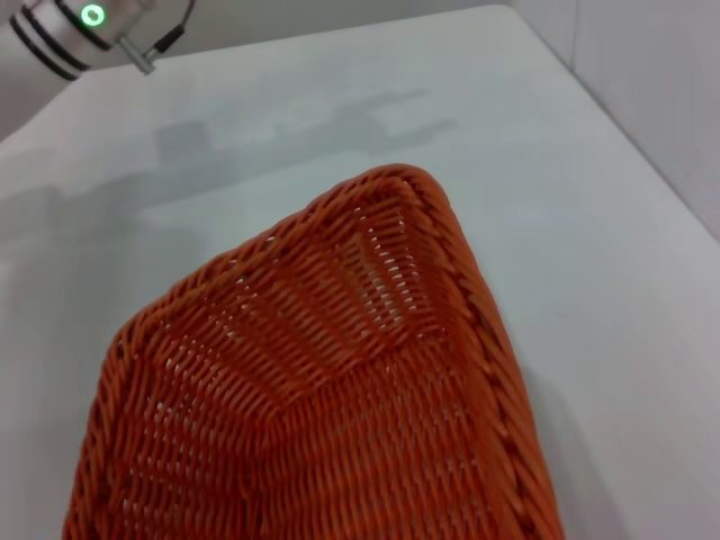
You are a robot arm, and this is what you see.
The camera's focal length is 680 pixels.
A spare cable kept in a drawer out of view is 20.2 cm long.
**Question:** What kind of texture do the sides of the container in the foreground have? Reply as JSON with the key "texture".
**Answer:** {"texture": "woven"}

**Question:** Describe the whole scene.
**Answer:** An empty orange-red wicker basket fills much of the foreground on a plain white surface. At the upper left is part of a pale device with dark bands and a glowing green ring, and soft shadows fall across the surface. Pale walls border the surface at the back and on the right.

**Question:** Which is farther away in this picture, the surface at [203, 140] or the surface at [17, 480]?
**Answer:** The surface at [203, 140] is further away.

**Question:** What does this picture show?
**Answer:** An empty orange-red wicker basket sits on a white surface, with part of a robotic-looking device at the upper left.

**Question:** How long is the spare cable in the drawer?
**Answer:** The spare cable is 20.2 cm long.

